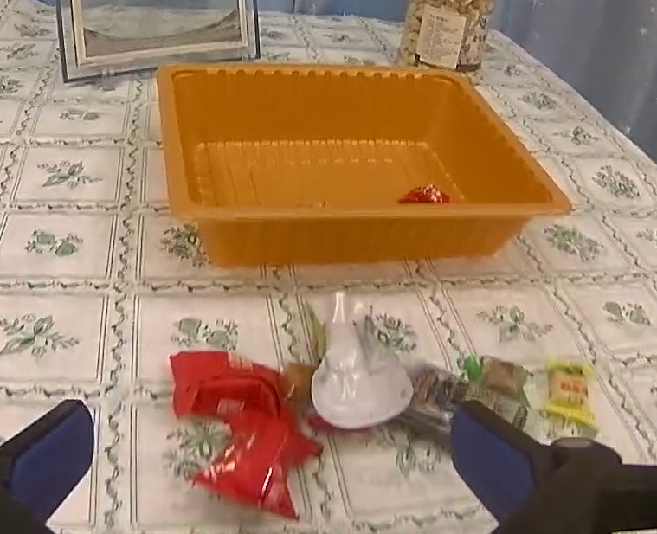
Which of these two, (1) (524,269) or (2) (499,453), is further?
(1) (524,269)

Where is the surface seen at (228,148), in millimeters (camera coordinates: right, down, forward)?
(-83, -99, 527)

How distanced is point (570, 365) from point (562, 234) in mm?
159

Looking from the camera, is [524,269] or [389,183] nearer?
[524,269]

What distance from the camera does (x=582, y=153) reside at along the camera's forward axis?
62.0cm

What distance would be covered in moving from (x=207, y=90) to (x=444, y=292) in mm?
249

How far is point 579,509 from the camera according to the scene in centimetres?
7.9

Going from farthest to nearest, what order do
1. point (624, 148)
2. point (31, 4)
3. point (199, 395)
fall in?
point (31, 4) → point (624, 148) → point (199, 395)

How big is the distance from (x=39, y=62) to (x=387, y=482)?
56.3 cm

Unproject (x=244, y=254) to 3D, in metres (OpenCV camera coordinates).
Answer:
(-0.053, -0.008, 0.404)

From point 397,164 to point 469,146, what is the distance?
0.064 meters

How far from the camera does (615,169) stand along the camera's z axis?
60.8 cm

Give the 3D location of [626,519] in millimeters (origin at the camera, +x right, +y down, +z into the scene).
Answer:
(46, 38, 86)

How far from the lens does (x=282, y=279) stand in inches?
16.37

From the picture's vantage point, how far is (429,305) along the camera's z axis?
41.8cm

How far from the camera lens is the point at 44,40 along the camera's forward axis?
2.206ft

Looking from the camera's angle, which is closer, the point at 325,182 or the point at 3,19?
the point at 325,182

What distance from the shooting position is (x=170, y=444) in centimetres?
30.4

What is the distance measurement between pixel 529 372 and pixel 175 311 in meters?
0.219

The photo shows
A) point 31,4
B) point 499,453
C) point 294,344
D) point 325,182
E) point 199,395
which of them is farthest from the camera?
point 31,4

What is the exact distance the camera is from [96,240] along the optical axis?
41.5cm

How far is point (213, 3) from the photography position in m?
0.626

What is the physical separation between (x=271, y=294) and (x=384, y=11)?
0.687m
